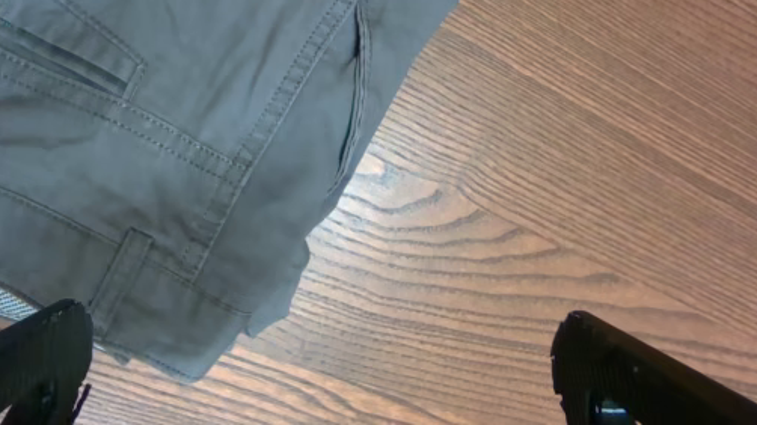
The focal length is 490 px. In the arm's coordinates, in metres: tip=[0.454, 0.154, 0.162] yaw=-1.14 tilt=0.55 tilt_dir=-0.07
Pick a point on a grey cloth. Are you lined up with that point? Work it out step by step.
Grey cloth: at (131, 47)
Going straight down, the gripper lands at: (242, 236)
Offset right in the image ≈ -0.048 m
Offset up in the image ≈ 0.083 m
Image right, in the arm's axes = (cos(yaw), sin(yaw)) = (cos(-1.14), sin(-1.14)) = (0.418, -0.909)
Image up, in the arm's axes = (-sin(yaw), cos(yaw)) = (0.909, 0.418)
Move = offset right * image right + offset up * image up = -0.048 * (0.418, -0.909) + 0.083 * (0.909, 0.418) = (0.055, 0.078) m
New position = tip + move = (0.454, 0.154) + (0.055, 0.078) = (0.509, 0.232) m
Distance to move = sqrt(0.055^2 + 0.078^2) = 0.095 m
Lined up (within 0.02 m)? 0.095 >= 0.02, so no
